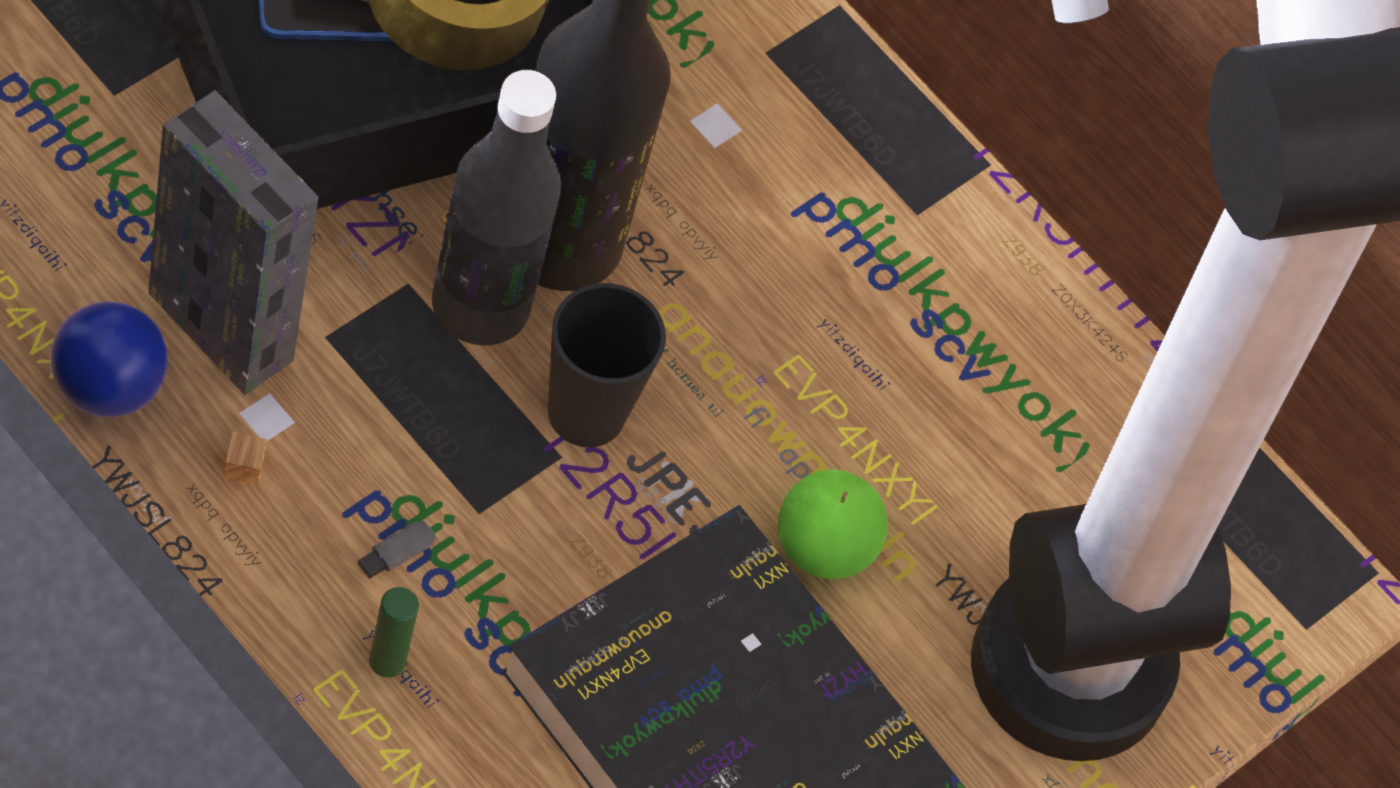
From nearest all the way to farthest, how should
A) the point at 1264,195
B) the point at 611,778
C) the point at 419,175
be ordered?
the point at 1264,195
the point at 611,778
the point at 419,175

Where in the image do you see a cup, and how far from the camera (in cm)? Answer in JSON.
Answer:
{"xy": [601, 361], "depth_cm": 245.8}

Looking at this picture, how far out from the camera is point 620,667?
235.2 cm

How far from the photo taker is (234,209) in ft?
7.51

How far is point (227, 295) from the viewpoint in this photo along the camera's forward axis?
2369mm

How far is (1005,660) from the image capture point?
2.39 metres

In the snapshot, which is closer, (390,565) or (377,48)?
(390,565)

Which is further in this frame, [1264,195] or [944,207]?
[944,207]

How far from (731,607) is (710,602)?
0.01 meters

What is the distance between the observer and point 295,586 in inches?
93.85

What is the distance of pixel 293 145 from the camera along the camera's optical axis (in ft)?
7.99

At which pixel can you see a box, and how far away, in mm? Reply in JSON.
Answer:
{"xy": [230, 241], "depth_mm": 2321}

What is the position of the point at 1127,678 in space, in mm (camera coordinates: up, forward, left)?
(-162, 2381, -244)

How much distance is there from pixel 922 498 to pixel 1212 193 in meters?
0.57

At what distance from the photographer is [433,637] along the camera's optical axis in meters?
2.38

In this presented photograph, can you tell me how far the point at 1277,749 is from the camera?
3.31 meters

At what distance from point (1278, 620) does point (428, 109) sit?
58.7 centimetres

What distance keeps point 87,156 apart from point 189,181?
20.2 centimetres

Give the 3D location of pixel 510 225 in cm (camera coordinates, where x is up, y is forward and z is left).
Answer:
(9.5, 235.9, 10.7)
